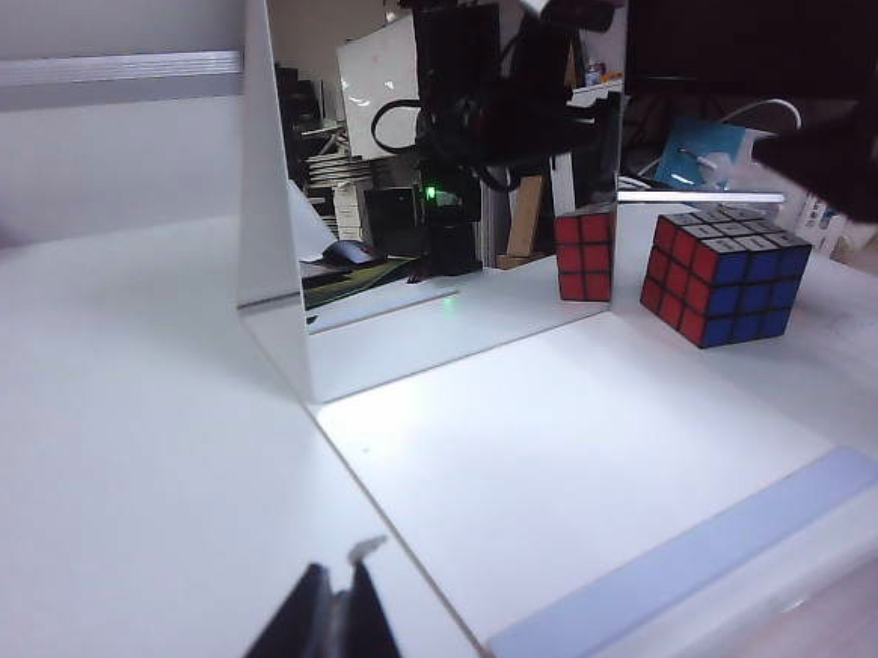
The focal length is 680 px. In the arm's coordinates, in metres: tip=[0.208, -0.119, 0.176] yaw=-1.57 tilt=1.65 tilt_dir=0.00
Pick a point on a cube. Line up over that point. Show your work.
Cube: at (724, 269)
Where the gripper would land: below the picture
Error right in the picture ≈ 0.168 m
Error up in the picture ≈ 0.258 m
Picture right, in the arm's axes = (cos(yaw), sin(yaw)) = (cos(-1.57), sin(-1.57)) = (0.001, -1.000)
Picture up, in the arm's axes = (-sin(yaw), cos(yaw)) = (1.000, 0.001)
Move = error right × picture right + error up × picture up = 0.168 × (0.001, -1.000) + 0.258 × (1.000, 0.001) = (0.258, -0.168) m
Target = tip + move = (0.208, -0.119) + (0.258, -0.168) = (0.466, -0.287) m
Distance to move = √(0.258² + (-0.168)²) = 0.308 m
Lined up before moving (within 0.02 m)? 0.308 ≥ 0.02, so no
